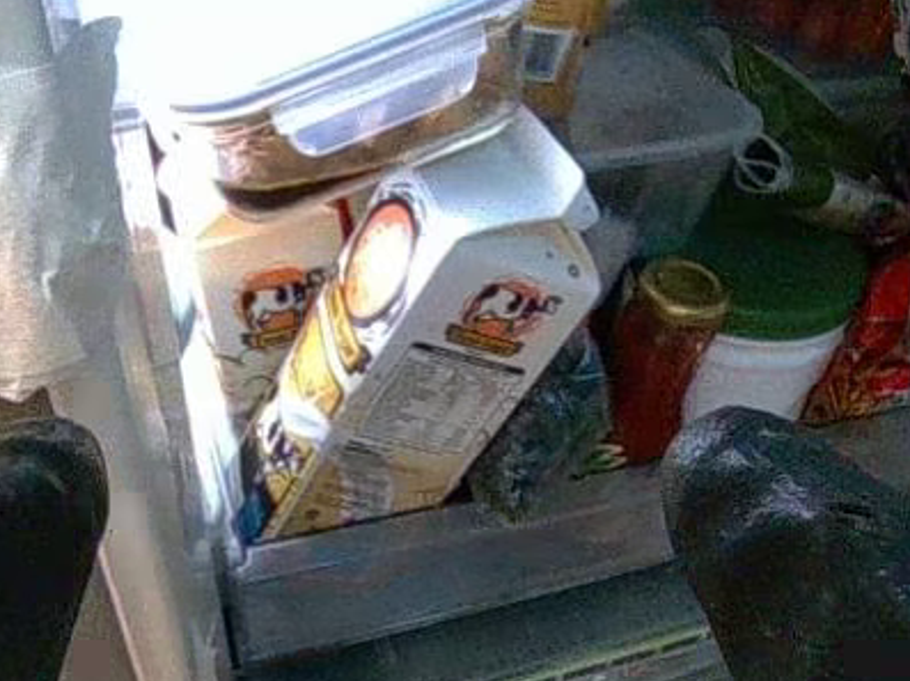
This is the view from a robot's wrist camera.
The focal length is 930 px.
size winner the red-lidded jar seen at <668, 322> or the milk carton seen at <464, 280> ... The milk carton
the milk carton seen at <464, 280> est. width ... 3.5 in
the red-lidded jar seen at <668, 322> width ... 1.4 in
closest to lens, the milk carton seen at <464, 280> or the green lid seen at <791, 271> ... The milk carton
camera depth of the red-lidded jar seen at <668, 322> ... 15.1 in
